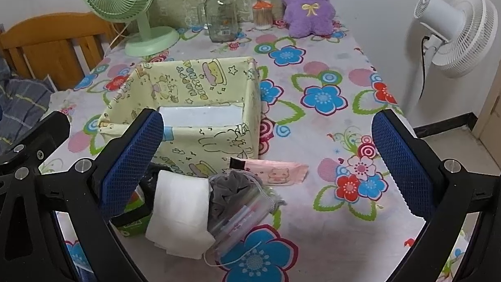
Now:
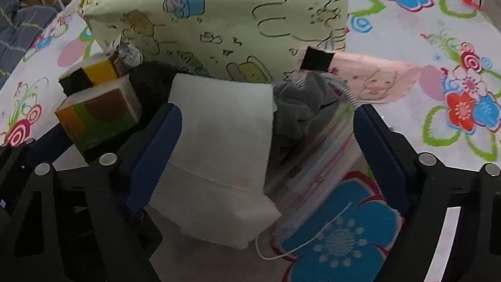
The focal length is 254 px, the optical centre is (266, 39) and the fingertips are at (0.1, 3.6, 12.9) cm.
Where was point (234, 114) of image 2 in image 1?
[189, 193]
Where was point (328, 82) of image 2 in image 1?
[243, 175]
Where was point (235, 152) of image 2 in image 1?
[191, 210]
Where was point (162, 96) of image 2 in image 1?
[152, 183]
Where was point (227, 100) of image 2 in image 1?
[186, 186]
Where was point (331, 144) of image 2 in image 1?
[245, 209]
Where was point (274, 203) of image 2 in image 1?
[213, 236]
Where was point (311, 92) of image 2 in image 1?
[231, 182]
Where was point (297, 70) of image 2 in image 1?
[228, 168]
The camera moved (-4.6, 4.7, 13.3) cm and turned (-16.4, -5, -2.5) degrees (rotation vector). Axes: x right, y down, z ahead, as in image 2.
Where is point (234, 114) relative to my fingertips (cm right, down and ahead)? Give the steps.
In image 1: (189, 193)
Lens distortion: too large to triangulate
Estimated depth ≈ 12.0 cm
Right of the camera ≈ -1.6 cm
Down from the camera ≈ 3.7 cm
Offset = (right, down, depth) − fingertips = (-1.6, 3.7, 12.0) − (0.1, 3.6, 12.9) = (-1.7, 0.1, -0.9) cm
Between the fingers? yes
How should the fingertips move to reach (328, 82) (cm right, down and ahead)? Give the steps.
In image 1: (243, 175)
Lens distortion: too large to triangulate
Estimated depth ≈ 15.4 cm
Right of the camera = (x − centre x) × depth ÷ focal length = (328 − 266) × 15.4 ÷ 254 = 3.8 cm
Down from the camera = (y − centre y) × depth ÷ focal length = (82 − 39) × 15.4 ÷ 254 = 2.6 cm
Offset = (right, down, depth) − fingertips = (3.8, 2.6, 15.4) − (0.1, 3.6, 12.9) = (3.7, -1.0, 2.5) cm
Between the fingers? no
